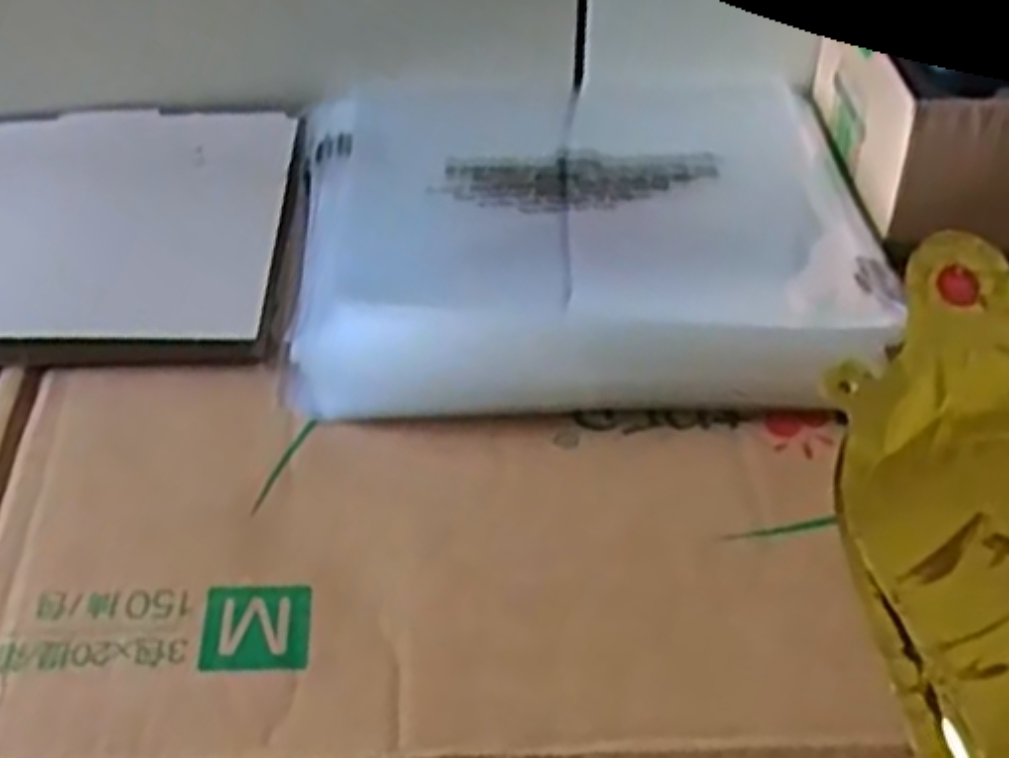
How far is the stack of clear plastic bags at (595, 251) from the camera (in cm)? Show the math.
Edges: (292, 313), (906, 305)
Actual size ≈ 25.2 cm
Apparent size = √((906 − 292)² + (313 − 305)²) = 614 px
Focal length ≈ 1280 px
Depth = focal length × actual size ÷ apparent size = 1280 × 25.2 ÷ 614 = 52.5 cm
